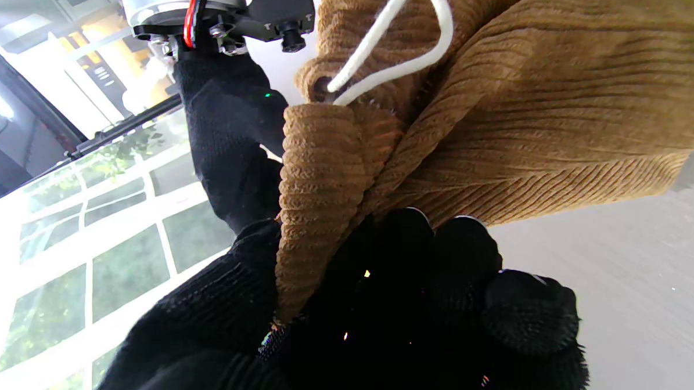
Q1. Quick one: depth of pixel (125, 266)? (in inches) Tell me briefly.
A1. Pixel (125, 266) sits about 25.8 inches away.

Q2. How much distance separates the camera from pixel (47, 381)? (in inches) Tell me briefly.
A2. About 19.1 inches from the camera.

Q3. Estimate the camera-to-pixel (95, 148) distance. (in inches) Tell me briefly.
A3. 41.5 inches, roughly.

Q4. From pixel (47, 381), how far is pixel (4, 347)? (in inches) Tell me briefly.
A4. It comes to 6.4 inches.

